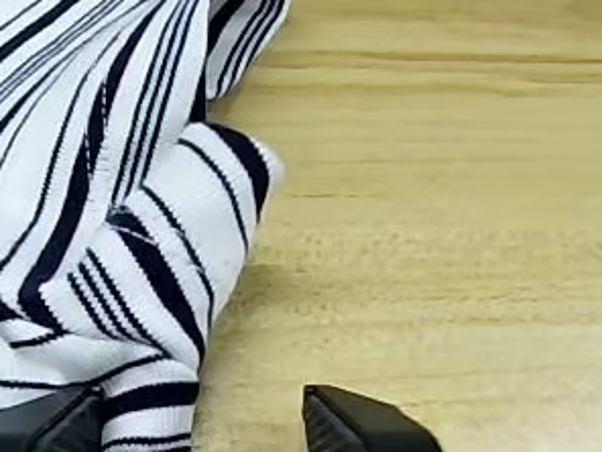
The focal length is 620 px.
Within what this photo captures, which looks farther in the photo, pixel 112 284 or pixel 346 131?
pixel 346 131

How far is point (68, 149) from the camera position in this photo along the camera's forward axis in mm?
123

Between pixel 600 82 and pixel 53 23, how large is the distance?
139 millimetres

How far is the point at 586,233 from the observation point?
147mm

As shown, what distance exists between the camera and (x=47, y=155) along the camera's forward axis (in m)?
0.121

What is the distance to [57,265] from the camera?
0.104 m

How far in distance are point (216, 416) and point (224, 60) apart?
85 millimetres

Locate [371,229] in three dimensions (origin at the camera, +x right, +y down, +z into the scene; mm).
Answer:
(15, 1, 137)

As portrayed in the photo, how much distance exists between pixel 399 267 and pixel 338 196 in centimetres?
2.1

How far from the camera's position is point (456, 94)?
172 mm

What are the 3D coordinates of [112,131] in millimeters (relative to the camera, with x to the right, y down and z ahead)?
(-38, -19, 126)

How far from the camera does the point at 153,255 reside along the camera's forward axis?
104mm

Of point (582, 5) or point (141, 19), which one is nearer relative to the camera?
point (141, 19)

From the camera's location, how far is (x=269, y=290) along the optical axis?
119mm

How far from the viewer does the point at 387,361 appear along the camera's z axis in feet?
0.380

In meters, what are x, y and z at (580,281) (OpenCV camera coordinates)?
(0.057, 0.012, 0.138)

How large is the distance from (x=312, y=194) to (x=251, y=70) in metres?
0.039

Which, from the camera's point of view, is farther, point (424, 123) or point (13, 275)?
point (424, 123)

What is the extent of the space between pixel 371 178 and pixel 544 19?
3.42 inches

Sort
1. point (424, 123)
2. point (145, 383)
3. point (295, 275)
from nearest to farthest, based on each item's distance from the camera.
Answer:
point (145, 383)
point (295, 275)
point (424, 123)

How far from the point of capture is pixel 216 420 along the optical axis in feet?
0.328

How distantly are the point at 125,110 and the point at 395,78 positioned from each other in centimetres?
7.3

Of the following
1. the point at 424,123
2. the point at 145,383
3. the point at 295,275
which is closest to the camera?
the point at 145,383
